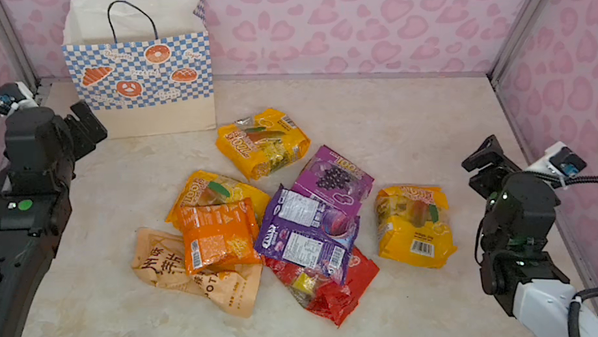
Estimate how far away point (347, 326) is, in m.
0.85
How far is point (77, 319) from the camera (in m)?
0.86
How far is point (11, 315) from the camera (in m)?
0.47
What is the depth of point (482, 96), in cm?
122.4
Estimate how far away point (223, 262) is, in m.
0.85
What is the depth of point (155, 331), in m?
0.85
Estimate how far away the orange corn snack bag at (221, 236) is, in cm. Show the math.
Edges: (182, 240), (260, 231)
Real span ≈ 14.3 cm
Span in the image = sqrt((260 - 182)^2 + (240 - 231)^2) = 79 px
Focal length ≈ 490 px
Depth = focal length * real span / span in the image = 490 * 14.3 / 79 = 88.7 cm
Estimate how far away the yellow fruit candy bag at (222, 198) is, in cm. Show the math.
Edges: (176, 198), (269, 198)
Real span ≈ 18.3 cm
Span in the image = 269 - 176 = 93 px
Depth = focal length * real span / span in the image = 490 * 18.3 / 93 = 96.4 cm
